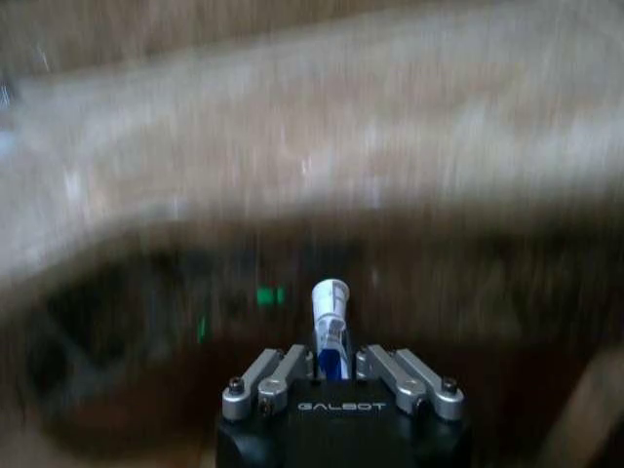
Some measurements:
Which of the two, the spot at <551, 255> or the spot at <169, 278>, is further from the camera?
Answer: The spot at <169, 278> is further.
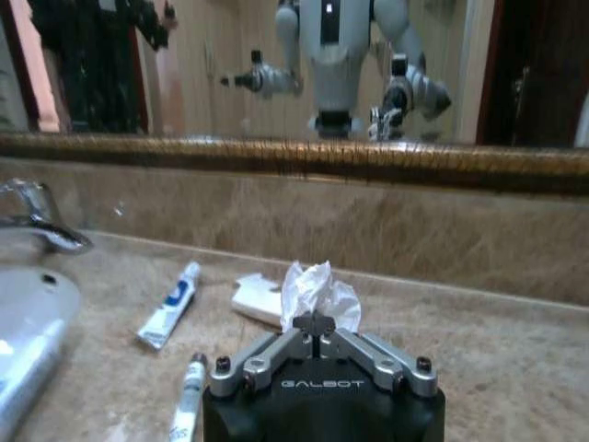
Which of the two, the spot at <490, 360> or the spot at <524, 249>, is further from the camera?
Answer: The spot at <524, 249> is further.
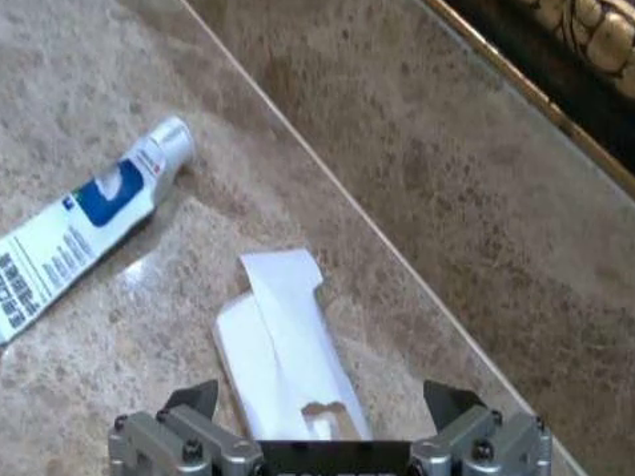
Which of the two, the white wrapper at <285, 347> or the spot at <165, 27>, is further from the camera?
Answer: The spot at <165, 27> is further.
